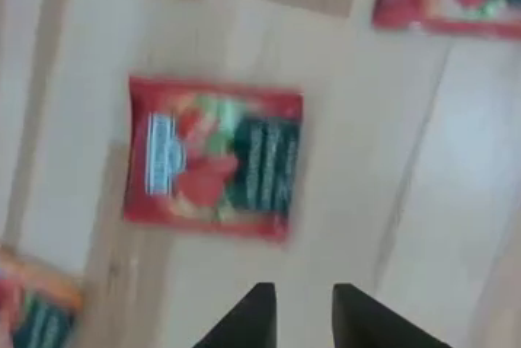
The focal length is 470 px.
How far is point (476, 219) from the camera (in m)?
0.20
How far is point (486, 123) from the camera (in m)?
0.19
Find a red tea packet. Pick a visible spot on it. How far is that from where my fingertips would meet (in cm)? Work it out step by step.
Where the fingertips would meet: at (305, 299), depth ≈ 10.9 cm
Red tea packet: at (214, 130), depth ≈ 20.4 cm
Forward = object depth - fingertip depth = 20.4 - 10.9 = 9.5 cm
Right of the fingertips ≈ -3.0 cm
Down from the fingertips ≈ -5.7 cm
Straight-line distance = sqrt(forward^2 + right^2 + down^2) = sqrt(9.5^2 + (-3.0)^2 + (-5.7)^2) = 11.5 cm
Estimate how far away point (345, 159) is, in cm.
20.2
